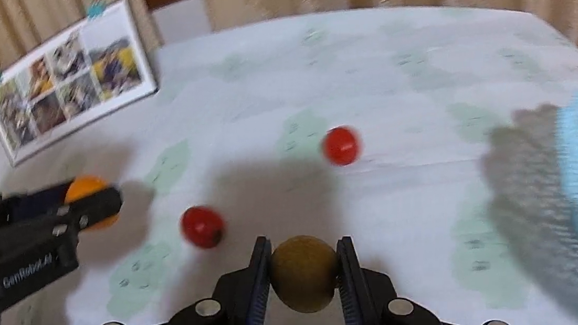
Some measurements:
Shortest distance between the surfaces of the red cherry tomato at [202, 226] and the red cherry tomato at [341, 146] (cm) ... 8.4
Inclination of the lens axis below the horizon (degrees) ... 42
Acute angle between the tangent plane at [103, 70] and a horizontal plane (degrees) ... 72
